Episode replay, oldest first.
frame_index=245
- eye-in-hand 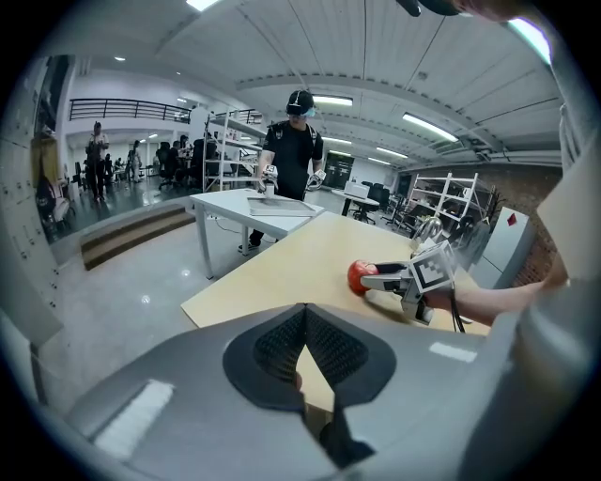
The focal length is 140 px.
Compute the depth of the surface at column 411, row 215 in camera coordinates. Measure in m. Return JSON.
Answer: {"value_m": 3.18}
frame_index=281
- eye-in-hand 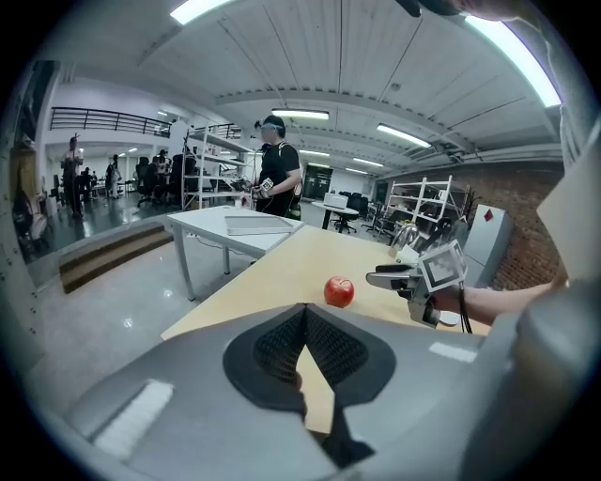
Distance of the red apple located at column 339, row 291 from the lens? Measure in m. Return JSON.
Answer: {"value_m": 0.32}
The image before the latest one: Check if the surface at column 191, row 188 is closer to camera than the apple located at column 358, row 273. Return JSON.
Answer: {"value": false}
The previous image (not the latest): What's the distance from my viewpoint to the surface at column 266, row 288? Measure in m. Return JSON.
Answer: {"value_m": 0.30}
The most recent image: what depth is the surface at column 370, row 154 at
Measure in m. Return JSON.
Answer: {"value_m": 4.46}
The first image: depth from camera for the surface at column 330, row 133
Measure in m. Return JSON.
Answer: {"value_m": 4.77}
